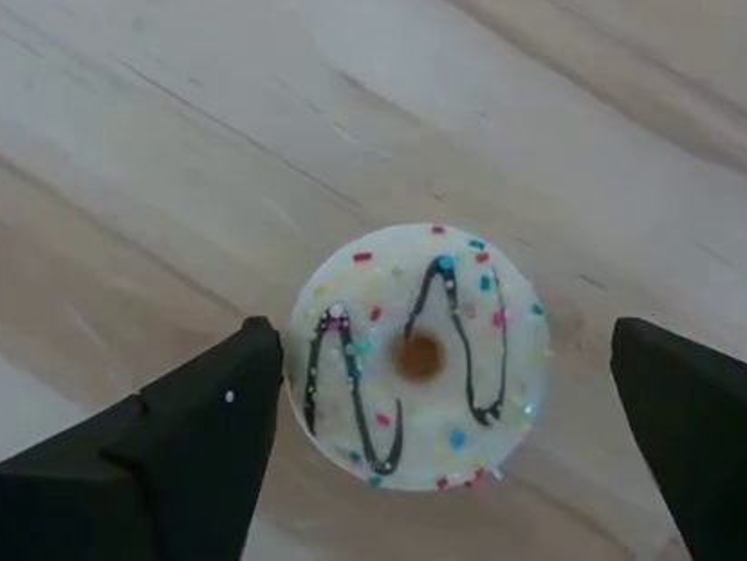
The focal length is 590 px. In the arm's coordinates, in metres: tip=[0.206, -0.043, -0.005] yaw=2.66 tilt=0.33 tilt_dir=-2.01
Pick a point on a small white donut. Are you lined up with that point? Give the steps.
Small white donut: at (419, 356)
Going straight down, the gripper lands at: (450, 343)
Gap right in the image ≈ -0.006 m
Gap up in the image ≈ -0.001 m
Image right, in the arm's axes = (cos(yaw), sin(yaw)) = (cos(2.66), sin(2.66)) = (-0.886, 0.463)
Image up, in the arm's axes = (-sin(yaw), cos(yaw)) = (-0.463, -0.886)
Move = gap right × image right + gap up × image up = -0.006 × (-0.886, 0.463) + (-0.001) × (-0.463, -0.886) = (0.006, -0.002) m
Target = tip + move = (0.206, -0.043) + (0.006, -0.002) = (0.212, -0.045) m
Length of the move = √(0.006² + (-0.002)²) = 0.006 m
Lined up (within 0.02 m)? 0.006 < 0.02, so yes
